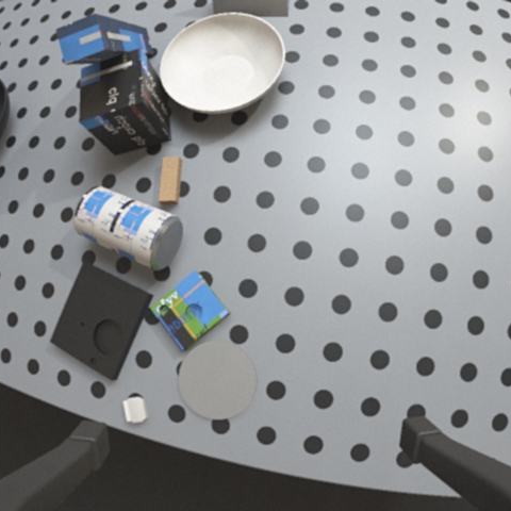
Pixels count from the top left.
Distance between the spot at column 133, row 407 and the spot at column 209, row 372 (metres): 0.102 m
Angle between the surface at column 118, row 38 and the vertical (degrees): 0°
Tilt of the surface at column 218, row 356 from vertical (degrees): 90°
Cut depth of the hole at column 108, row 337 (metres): 0.009 m
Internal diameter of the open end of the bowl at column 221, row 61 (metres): 0.162 m
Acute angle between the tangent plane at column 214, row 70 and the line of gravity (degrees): 90°
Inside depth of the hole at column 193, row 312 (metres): 0.006 m
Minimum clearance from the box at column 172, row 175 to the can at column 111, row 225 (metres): 0.016 m
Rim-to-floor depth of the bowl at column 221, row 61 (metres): 0.042 m
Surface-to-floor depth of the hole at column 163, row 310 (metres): 0.011 m
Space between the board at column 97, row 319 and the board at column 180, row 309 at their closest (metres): 0.008 m
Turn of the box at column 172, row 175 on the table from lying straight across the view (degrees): 88°
